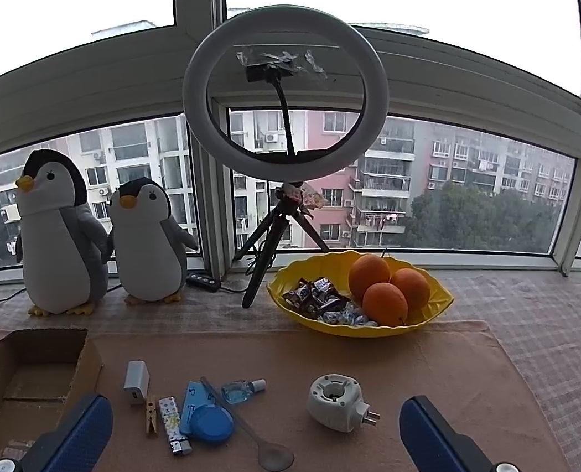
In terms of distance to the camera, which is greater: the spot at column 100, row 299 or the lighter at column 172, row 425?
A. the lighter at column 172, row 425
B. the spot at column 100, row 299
B.

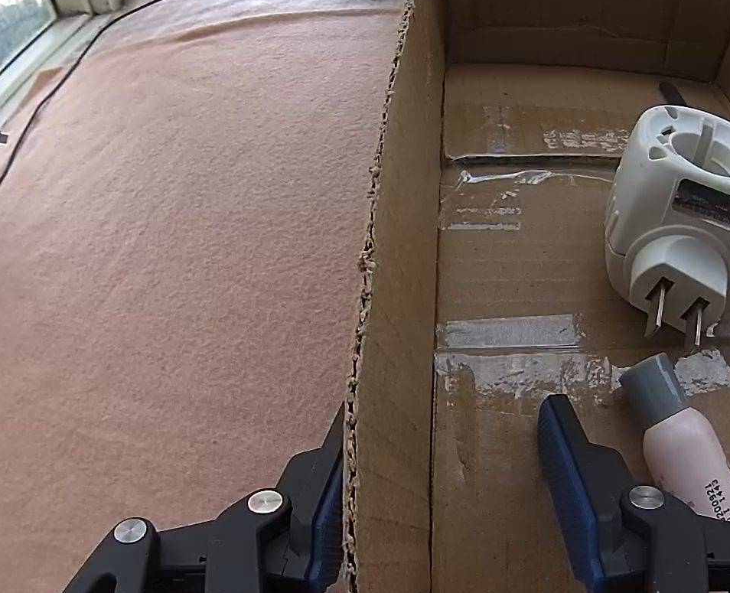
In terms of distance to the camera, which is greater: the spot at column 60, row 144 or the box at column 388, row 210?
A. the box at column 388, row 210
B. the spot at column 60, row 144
B.

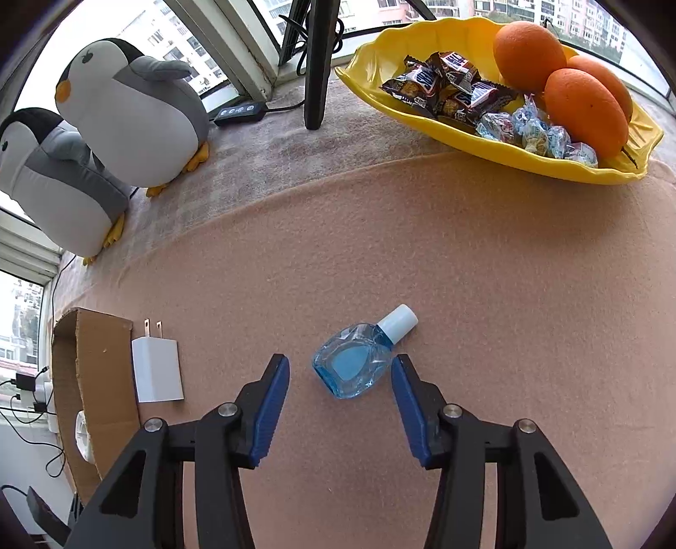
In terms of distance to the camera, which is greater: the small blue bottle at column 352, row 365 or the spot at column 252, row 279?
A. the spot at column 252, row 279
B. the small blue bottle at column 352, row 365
A.

